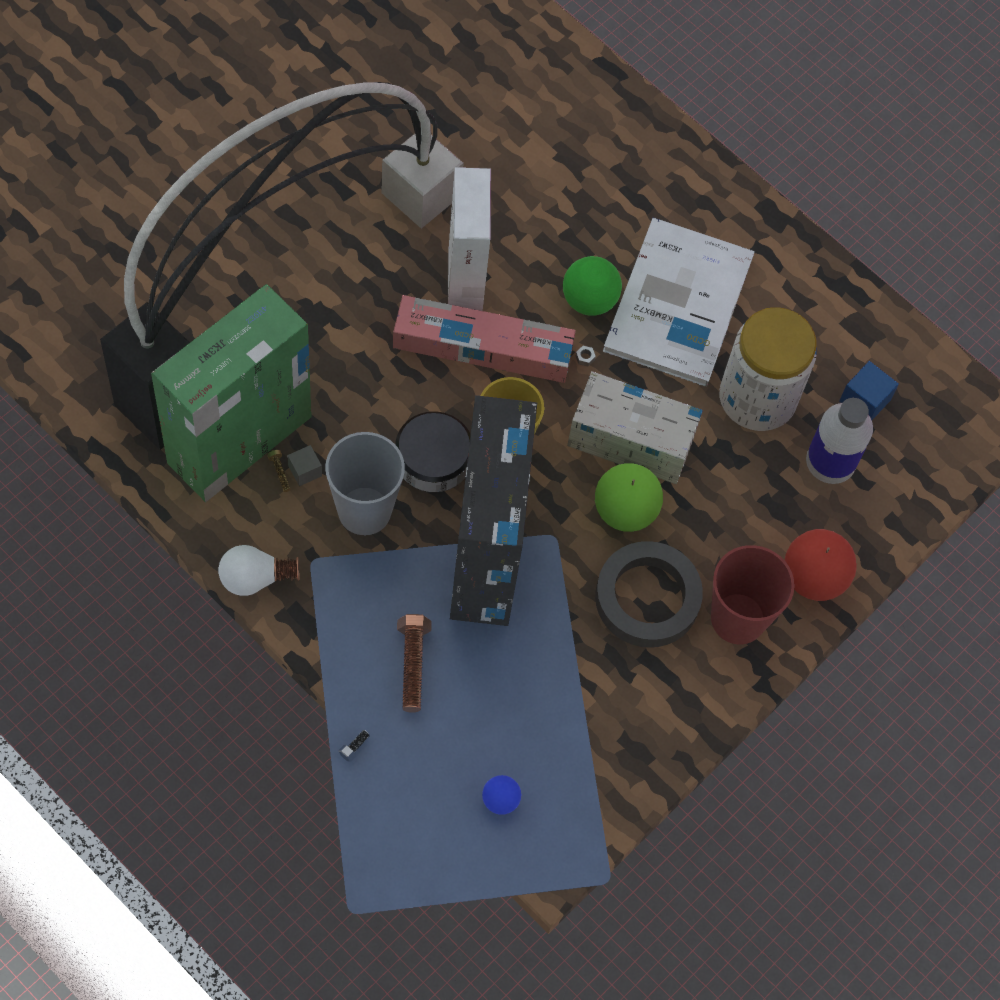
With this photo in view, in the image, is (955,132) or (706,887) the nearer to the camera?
(706,887)

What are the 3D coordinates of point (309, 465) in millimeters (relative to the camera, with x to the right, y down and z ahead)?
(-205, -37, 2386)

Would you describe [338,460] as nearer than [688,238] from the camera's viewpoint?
Yes

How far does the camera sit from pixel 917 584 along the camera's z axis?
3280 mm

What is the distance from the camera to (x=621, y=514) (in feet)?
7.73

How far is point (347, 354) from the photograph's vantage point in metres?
2.48

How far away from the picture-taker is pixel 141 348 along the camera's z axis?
2286 mm

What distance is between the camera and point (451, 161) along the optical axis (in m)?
2.50

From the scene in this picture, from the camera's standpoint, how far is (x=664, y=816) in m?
2.29

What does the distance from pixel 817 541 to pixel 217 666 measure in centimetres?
112.2

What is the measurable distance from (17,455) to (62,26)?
83.8cm

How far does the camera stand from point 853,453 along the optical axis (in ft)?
7.80

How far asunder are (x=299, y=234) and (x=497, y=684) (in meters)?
0.59

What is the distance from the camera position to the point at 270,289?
2259 millimetres

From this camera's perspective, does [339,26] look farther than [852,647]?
No

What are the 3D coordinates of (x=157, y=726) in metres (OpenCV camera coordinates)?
(-0.483, 0.319, 3.120)

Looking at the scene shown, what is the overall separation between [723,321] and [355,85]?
0.51 meters
